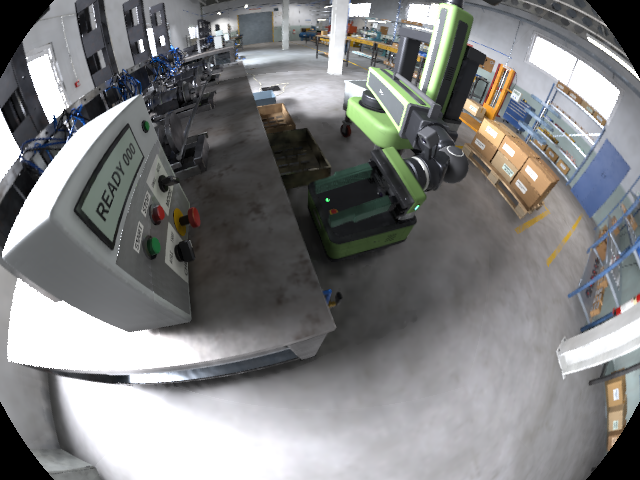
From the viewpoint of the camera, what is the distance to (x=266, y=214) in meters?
0.433

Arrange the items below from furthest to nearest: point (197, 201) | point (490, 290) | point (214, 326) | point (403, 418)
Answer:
point (490, 290), point (403, 418), point (197, 201), point (214, 326)

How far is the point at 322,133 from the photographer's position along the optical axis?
85.96 inches

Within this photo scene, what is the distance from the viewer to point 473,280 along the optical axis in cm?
127.3

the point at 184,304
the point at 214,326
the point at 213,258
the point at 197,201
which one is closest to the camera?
the point at 184,304

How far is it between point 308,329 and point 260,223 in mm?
225

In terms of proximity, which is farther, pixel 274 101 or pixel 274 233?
pixel 274 101

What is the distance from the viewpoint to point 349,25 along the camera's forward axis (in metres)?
8.500

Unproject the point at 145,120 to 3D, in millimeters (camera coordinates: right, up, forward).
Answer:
(-269, 184, 219)

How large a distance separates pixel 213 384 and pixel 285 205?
1.052 meters

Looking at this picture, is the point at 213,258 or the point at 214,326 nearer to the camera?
the point at 214,326

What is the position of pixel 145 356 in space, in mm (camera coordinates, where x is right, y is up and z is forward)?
(-305, -204, 251)

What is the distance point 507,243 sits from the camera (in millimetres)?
1484

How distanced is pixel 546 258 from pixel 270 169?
277.3cm

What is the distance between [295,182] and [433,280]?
1.225m

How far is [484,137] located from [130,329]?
3.270m

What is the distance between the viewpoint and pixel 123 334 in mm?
262

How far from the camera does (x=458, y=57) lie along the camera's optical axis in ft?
1.350

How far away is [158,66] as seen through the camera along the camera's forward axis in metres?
0.663

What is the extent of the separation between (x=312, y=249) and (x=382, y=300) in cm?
53.3

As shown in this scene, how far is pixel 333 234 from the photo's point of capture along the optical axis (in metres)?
1.100

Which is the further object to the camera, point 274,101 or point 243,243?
point 274,101

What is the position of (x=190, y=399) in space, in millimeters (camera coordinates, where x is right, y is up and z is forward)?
(-698, -859, 789)
